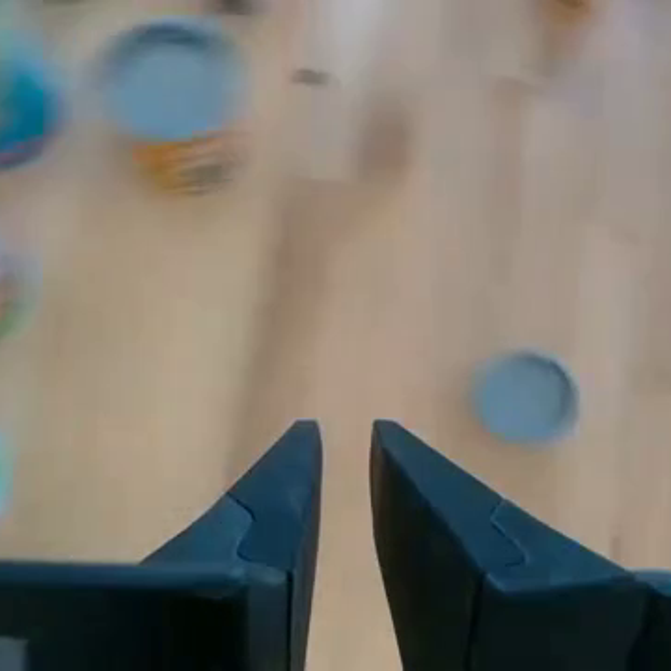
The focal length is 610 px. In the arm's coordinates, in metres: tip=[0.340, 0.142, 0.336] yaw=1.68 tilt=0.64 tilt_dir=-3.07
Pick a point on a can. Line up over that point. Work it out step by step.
Can: pixel (172, 75)
Going straight down, the gripper lands at: (292, 505)
Gap right in the image ≈ -0.061 m
Gap up in the image ≈ 0.189 m
Image right, in the arm's axes = (cos(yaw), sin(yaw)) = (cos(1.68), sin(1.68)) = (-0.109, 0.994)
Image up, in the arm's axes = (-sin(yaw), cos(yaw)) = (-0.994, -0.109)
Move = gap right * image right + gap up * image up = -0.061 * (-0.109, 0.994) + 0.189 * (-0.994, -0.109) = (-0.181, -0.081) m
New position = tip + move = (0.340, 0.142) + (-0.181, -0.081) = (0.159, 0.061) m
Distance to move = sqrt((-0.181)^2 + (-0.081)^2) = 0.198 m
Lined up to begin with (within 0.02 m)? 0.198 >= 0.02, so no
